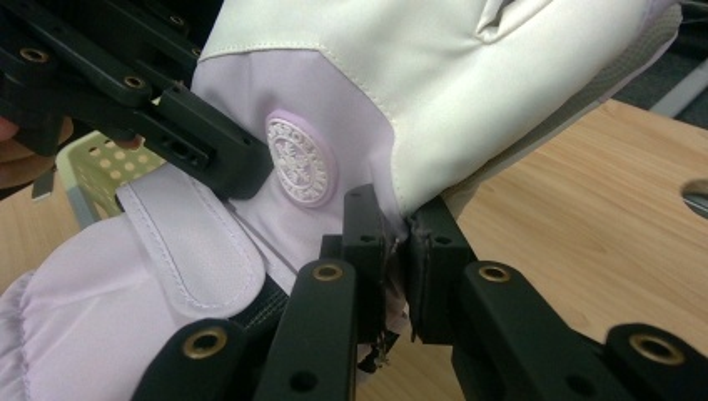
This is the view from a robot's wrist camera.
Could you estimate how far the round embossed badge at pixel (299, 159) is from the camera?
(a) 231 mm
(b) 108 mm
b
Could you tell me how long the round embossed badge at pixel (299, 159) is in the real world? Roughly is fine.
30 mm
